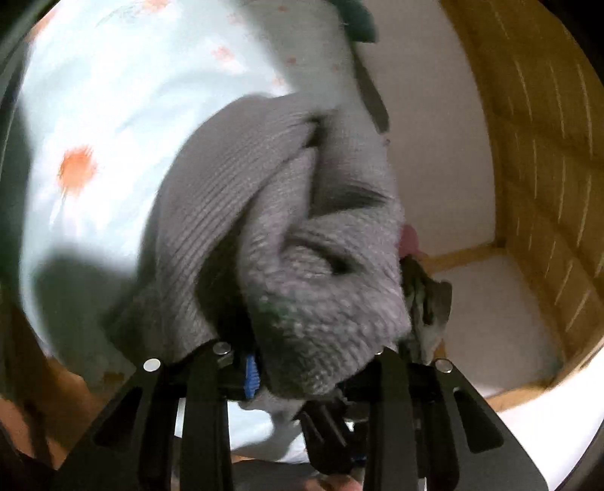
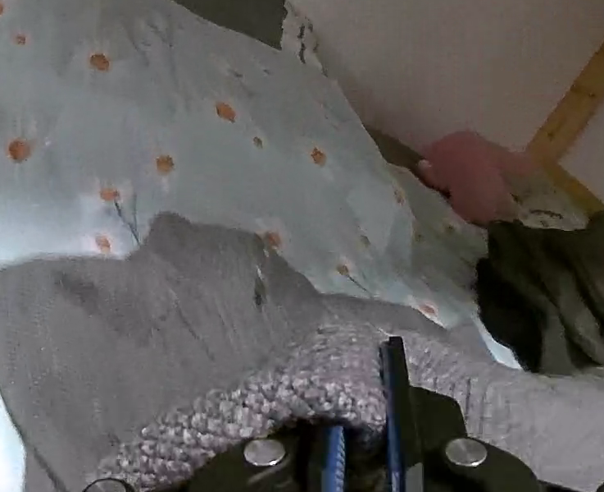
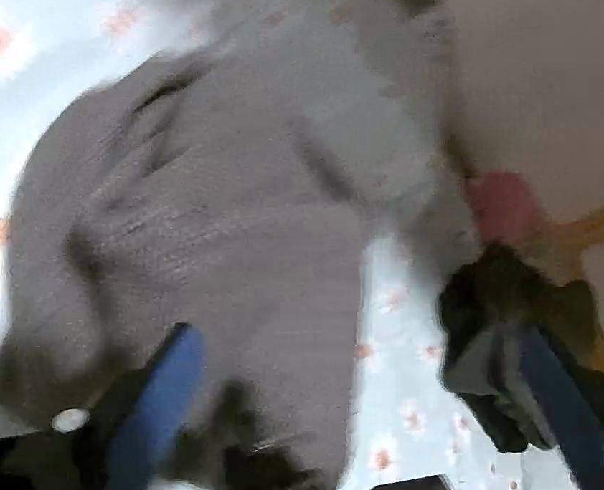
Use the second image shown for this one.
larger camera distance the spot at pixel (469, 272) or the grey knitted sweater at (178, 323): spot at pixel (469, 272)
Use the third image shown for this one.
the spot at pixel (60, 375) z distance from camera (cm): 21.7
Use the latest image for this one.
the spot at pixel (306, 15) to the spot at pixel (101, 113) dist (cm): 35.8
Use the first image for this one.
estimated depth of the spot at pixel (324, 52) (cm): 39.5
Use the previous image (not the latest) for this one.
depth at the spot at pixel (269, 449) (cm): 8.2
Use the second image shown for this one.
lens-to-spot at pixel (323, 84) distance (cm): 79.0
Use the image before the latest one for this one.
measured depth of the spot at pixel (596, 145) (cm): 145.0
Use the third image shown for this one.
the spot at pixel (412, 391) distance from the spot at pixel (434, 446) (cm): 8.8
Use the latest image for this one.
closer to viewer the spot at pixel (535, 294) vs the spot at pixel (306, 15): spot at pixel (306, 15)
